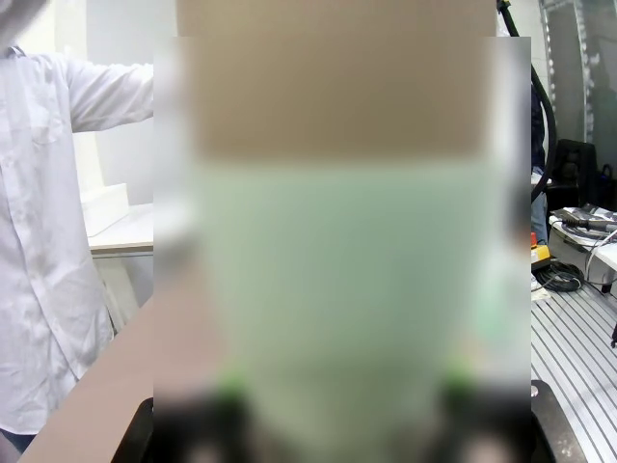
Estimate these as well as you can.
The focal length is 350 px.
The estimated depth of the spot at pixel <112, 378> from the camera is 0.44 m.
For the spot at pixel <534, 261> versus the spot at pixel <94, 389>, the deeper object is the spot at pixel <534, 261>.
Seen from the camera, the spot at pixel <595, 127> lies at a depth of 2.41 m.
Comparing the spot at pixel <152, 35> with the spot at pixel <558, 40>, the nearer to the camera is the spot at pixel <152, 35>.
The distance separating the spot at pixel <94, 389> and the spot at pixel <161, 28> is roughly 2.74 m.
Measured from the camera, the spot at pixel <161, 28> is 2.23 m away.
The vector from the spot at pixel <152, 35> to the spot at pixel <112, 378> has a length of 2.56 m.
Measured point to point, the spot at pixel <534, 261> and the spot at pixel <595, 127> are 2.84 m apart.
